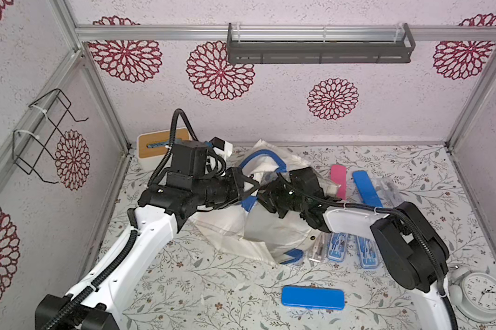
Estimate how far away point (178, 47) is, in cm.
99.7
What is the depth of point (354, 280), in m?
0.921
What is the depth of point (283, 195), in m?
0.895
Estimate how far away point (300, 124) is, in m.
1.233
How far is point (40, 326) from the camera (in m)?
0.419
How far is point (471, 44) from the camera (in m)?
1.000
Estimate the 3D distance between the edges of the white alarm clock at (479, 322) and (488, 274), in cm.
12.1
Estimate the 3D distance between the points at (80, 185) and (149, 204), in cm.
58.7
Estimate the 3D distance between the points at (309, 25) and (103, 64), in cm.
62.0
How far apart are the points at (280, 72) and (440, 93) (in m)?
0.530
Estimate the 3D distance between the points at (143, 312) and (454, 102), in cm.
114.1
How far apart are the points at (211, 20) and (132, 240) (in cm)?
68.1
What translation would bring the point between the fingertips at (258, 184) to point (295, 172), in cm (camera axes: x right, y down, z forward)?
8.8, -2.9, 4.6
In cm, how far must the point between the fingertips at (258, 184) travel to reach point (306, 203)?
12.4
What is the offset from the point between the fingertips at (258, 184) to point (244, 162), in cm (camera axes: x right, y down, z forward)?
-4.0, -5.5, 10.4
